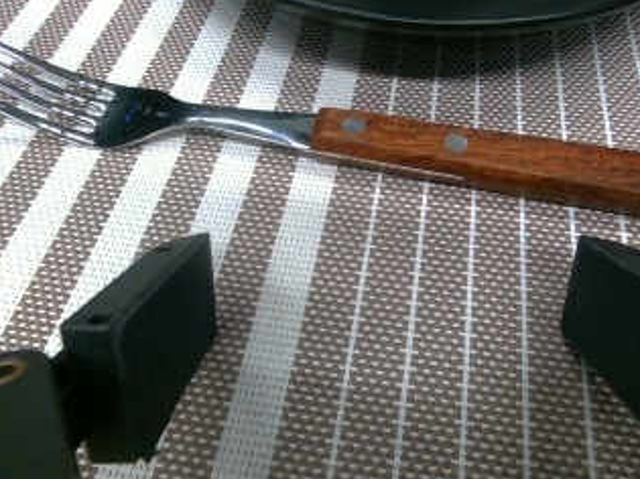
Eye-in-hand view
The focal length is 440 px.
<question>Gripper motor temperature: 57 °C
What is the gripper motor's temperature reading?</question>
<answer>57 °C</answer>
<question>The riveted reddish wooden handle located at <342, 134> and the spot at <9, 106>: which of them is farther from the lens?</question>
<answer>The spot at <9, 106>.</answer>
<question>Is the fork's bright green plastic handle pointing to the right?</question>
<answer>The handle does point right, but it is brown wood, not green plastic.</answer>
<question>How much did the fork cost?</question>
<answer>Can't tell from the photo.</answer>
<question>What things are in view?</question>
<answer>A fork with a wooden handle, part of a dark rounded object at the top, a striped woven cloth or mat, and the black gripper jaws.</answer>
